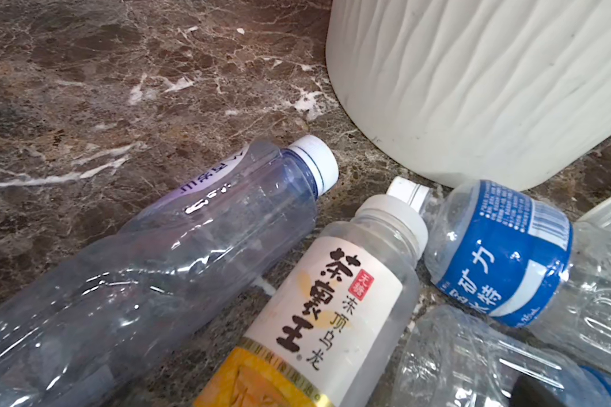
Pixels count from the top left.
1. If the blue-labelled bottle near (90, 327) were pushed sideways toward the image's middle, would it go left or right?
right
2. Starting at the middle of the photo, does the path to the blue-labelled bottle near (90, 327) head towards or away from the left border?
towards
